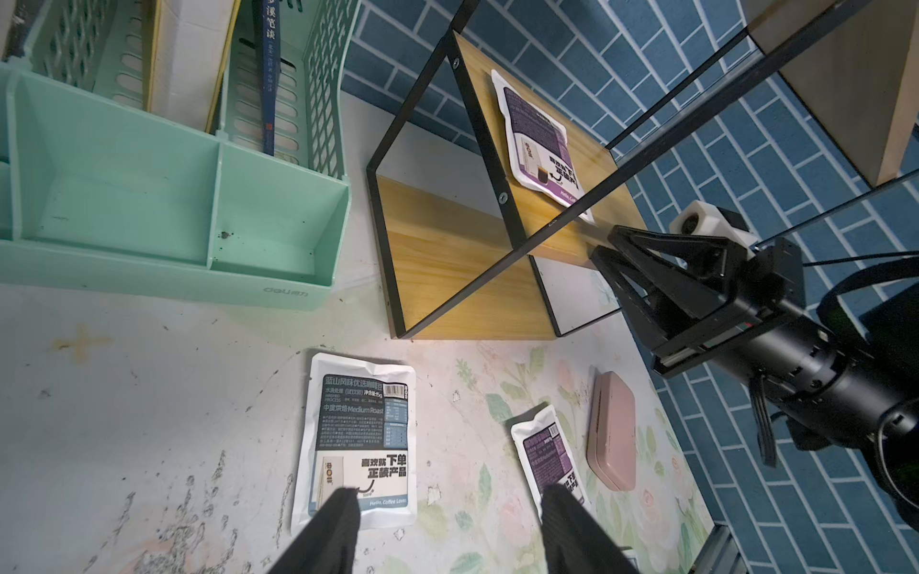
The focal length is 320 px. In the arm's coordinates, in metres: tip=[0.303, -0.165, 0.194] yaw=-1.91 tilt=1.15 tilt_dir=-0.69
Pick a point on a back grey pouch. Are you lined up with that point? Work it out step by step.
Back grey pouch: pixel (360, 437)
Where the gripper would land if lowered straight down: (285, 509)
Gap right in the image ≈ 0.041 m
Gap up in the image ≈ 0.046 m
Image right, in the arm's axes = (cos(yaw), sin(yaw)) = (cos(-1.91), sin(-1.91)) = (-0.333, -0.943)
Image up, in the arm's axes = (-sin(yaw), cos(yaw)) = (0.943, -0.333)
Move = gap right · image right + gap up · image up = 0.041 · (-0.333, -0.943) + 0.046 · (0.943, -0.333) = (0.030, -0.054) m
Goal = tip + move = (0.303, -0.165) + (0.030, -0.054) = (0.333, -0.219) m
Length of the move = √(0.030² + (-0.054)²) = 0.062 m
Lined up (within 0.02 m)? 0.062 ≥ 0.02, so no
